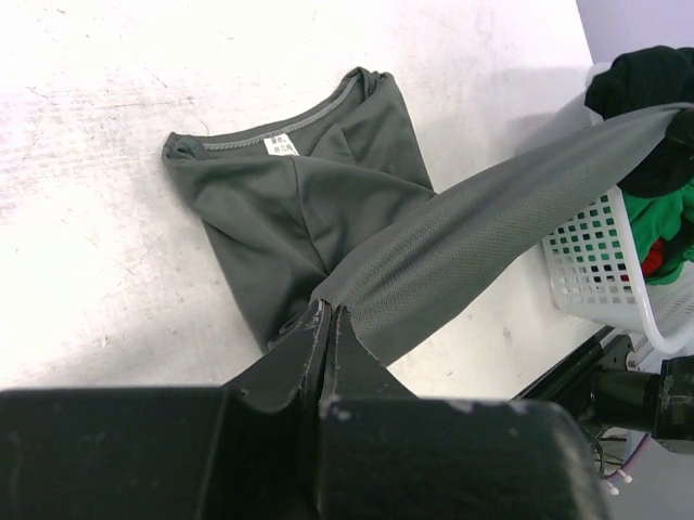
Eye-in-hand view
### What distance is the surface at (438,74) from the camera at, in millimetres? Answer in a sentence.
Looking through the camera, the surface at (438,74) is about 409 millimetres away.

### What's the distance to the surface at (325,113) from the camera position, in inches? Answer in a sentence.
The surface at (325,113) has a depth from the camera of 13.1 inches.

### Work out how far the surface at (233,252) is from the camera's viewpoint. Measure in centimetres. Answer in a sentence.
In camera coordinates, the surface at (233,252) has a depth of 27.5 centimetres.

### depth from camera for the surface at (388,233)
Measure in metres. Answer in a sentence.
The surface at (388,233) sits 0.184 metres from the camera.

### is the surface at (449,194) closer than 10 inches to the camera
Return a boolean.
True

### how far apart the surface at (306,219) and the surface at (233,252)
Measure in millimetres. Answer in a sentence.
The real-world distance between the surface at (306,219) and the surface at (233,252) is approximately 58 millimetres.

